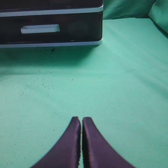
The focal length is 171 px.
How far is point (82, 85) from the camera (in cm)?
35.4
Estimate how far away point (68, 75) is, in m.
0.387
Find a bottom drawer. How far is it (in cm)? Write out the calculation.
Location: (44, 29)
Edge pixels: (44, 15), (45, 46)
Size in pixels = √((45 - 44)² + (46 - 15)²) = 31 px
Real size ≈ 8.7 cm
Depth = focal length × real size / size in pixels = 171 × 8.7 / 31 = 48.0 cm
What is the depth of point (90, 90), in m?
0.341
